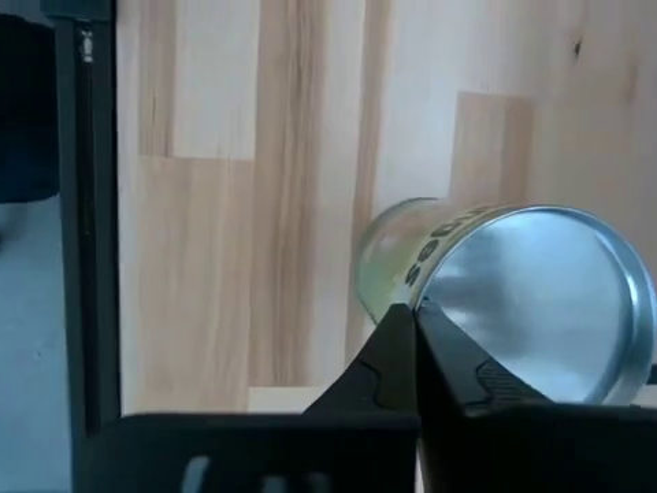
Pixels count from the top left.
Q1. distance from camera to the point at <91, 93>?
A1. About 16.8 cm.

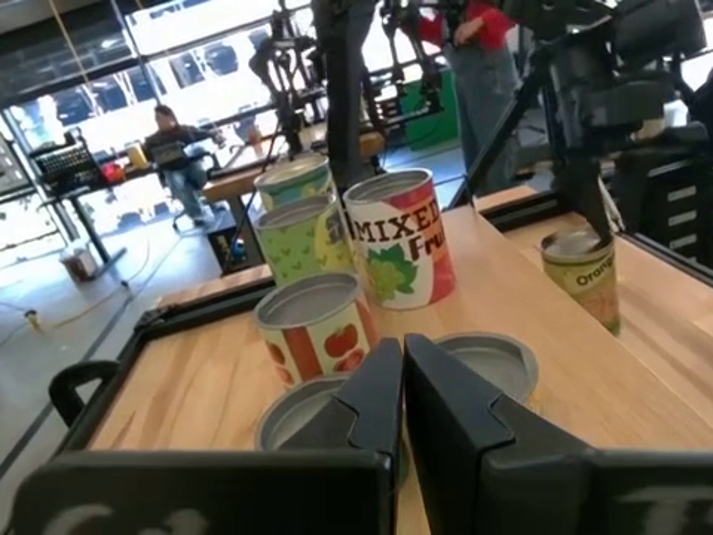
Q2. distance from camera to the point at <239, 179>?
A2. About 194.4 cm.

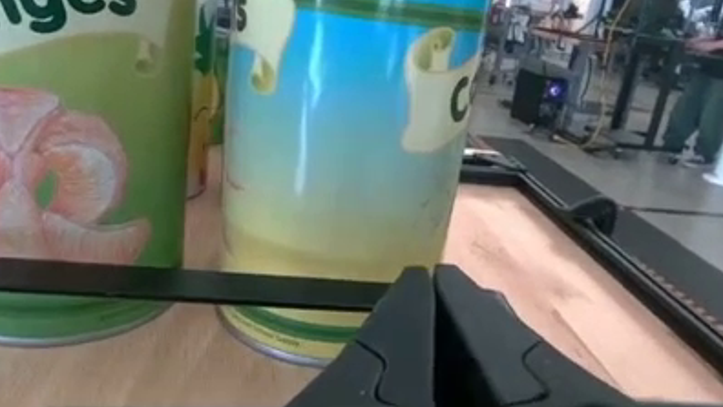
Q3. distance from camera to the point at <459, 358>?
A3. About 7.7 cm.

